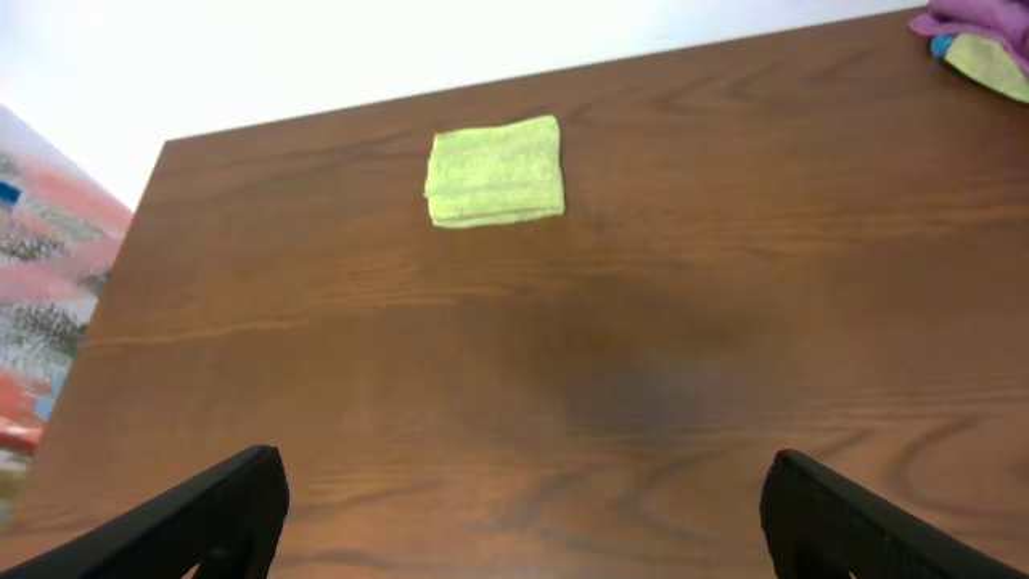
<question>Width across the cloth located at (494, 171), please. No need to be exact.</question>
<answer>Something like 16cm.</answer>
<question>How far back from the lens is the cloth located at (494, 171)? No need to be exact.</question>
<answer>About 60cm from the camera.</answer>
